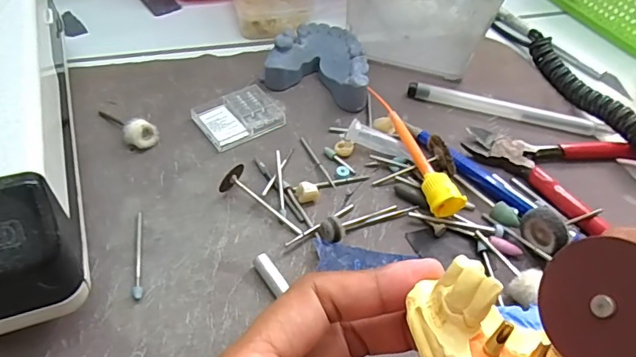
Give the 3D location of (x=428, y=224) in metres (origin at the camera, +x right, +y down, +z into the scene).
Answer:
(0.055, 0.023, 0.240)

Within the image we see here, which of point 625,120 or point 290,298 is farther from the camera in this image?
point 625,120

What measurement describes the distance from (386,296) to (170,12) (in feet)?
0.945

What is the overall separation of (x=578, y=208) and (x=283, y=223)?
15.1 cm

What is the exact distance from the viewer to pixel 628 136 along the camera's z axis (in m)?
0.276

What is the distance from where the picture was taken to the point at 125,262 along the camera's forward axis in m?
0.214

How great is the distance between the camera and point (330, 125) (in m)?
0.287

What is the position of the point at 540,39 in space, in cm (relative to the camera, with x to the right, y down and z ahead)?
(15.8, -9.9, 34.3)

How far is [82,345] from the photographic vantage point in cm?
19.0

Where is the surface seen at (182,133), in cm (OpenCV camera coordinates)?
(-7.6, -2.5, 27.1)

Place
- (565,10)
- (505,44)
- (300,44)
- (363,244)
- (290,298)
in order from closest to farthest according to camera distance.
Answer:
(290,298) < (363,244) < (300,44) < (505,44) < (565,10)

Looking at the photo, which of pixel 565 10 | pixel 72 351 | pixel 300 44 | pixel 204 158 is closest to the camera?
pixel 72 351

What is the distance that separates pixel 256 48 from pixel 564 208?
21.5 cm

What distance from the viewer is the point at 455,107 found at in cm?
30.6

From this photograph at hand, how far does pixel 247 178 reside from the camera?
25.2 cm

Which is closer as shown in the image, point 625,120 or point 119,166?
point 119,166

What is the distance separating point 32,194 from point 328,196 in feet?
0.444

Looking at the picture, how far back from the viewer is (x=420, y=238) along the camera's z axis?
0.237 meters

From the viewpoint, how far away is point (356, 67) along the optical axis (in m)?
0.285

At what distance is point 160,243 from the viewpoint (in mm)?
223

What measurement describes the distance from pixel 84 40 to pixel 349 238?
0.227 meters

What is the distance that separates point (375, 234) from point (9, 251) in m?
0.152
